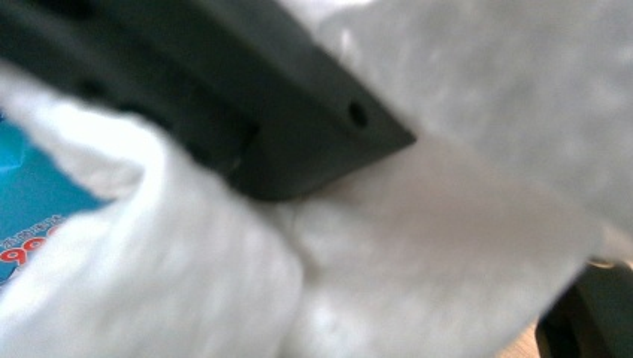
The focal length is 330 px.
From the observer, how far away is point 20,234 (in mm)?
106

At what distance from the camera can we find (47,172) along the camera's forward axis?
100mm

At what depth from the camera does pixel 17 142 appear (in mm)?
94

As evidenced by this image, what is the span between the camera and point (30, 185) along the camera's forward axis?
99mm
